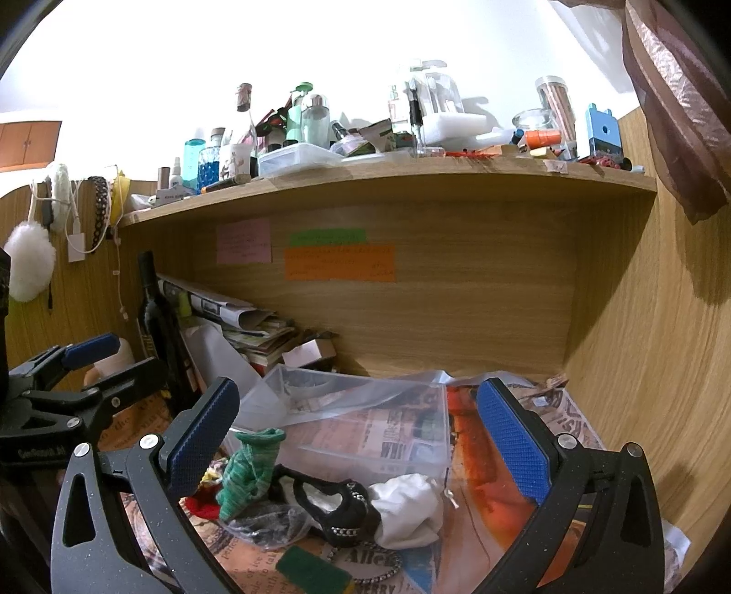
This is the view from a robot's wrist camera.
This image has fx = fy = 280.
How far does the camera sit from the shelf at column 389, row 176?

22.7 centimeters.

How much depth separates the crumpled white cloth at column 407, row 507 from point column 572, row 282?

18.3 centimeters.

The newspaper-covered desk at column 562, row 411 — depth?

36.1 centimeters.

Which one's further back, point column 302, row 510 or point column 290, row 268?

Point column 290, row 268.

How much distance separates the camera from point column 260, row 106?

48.0 centimeters.

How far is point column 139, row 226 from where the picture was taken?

39.9 centimeters.

